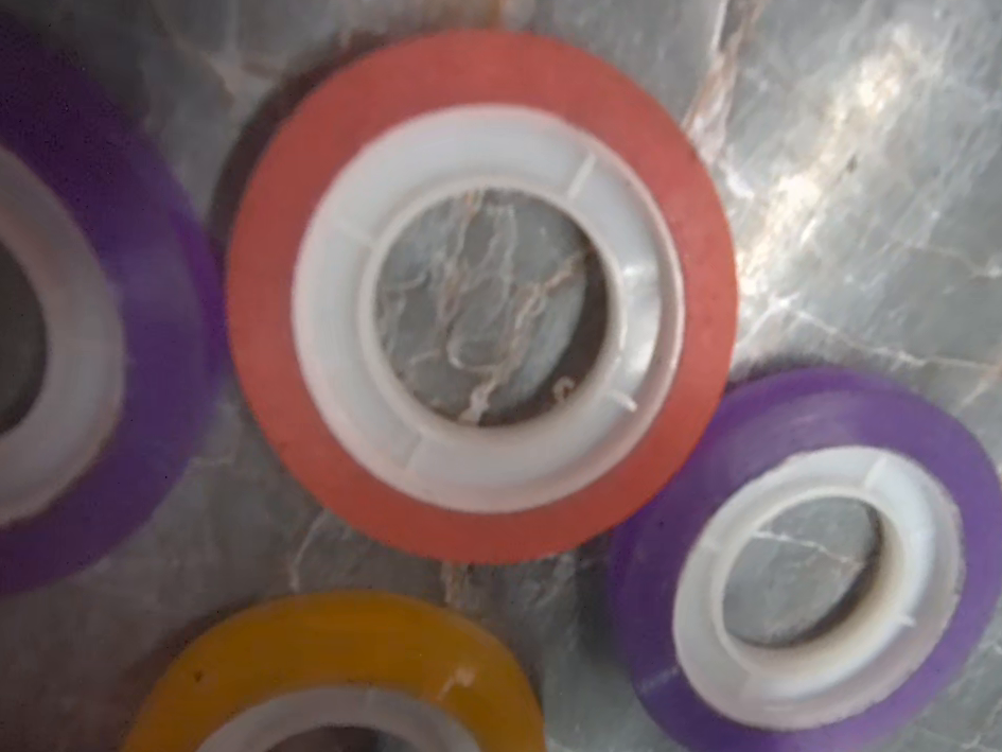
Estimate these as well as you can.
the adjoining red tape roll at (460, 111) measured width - 5 cm.
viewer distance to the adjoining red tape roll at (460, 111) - 7 cm.
